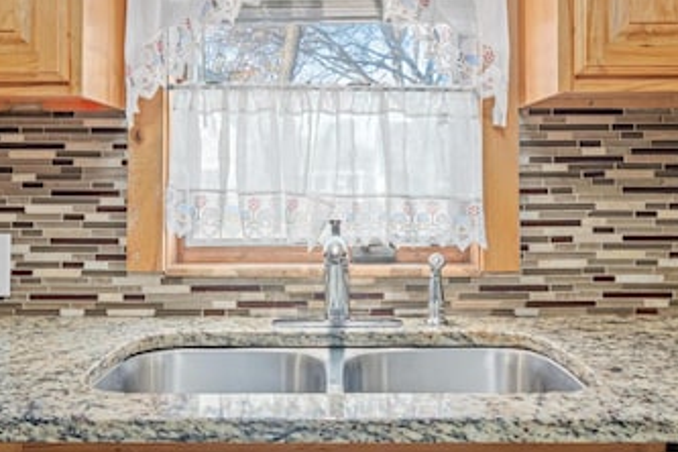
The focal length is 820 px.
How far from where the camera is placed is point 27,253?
1.62m

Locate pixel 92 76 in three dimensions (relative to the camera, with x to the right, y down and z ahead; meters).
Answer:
(-0.42, -0.26, 1.42)

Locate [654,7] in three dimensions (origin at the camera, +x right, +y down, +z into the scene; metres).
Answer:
(0.51, -0.35, 1.33)

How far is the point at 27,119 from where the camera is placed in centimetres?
162

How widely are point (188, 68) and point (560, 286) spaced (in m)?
0.86

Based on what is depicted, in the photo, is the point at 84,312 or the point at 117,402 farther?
the point at 84,312

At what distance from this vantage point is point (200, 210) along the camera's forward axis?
1.64m

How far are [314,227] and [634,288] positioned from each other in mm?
645

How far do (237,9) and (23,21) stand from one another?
0.42 metres

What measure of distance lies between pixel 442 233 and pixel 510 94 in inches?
12.0

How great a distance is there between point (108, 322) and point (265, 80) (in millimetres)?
575

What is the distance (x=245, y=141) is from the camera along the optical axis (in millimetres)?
1649

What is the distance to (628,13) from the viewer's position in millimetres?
1330

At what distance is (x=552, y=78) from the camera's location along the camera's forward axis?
140cm

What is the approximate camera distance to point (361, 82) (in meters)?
1.69

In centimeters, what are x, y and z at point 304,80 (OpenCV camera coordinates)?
(-7, -30, 169)

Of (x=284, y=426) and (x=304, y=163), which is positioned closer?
(x=284, y=426)

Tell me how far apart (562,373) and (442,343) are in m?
0.26

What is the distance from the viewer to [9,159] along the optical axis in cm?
162

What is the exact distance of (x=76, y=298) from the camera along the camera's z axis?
1.62 meters

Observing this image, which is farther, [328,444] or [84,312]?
[84,312]
